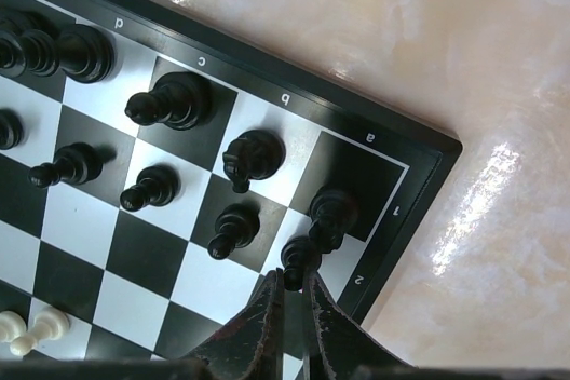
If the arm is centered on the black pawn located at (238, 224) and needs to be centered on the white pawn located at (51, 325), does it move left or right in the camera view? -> left
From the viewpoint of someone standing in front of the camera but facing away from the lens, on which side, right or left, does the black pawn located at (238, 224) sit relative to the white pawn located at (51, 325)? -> right
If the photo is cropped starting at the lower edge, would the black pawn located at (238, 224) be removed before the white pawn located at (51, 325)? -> no
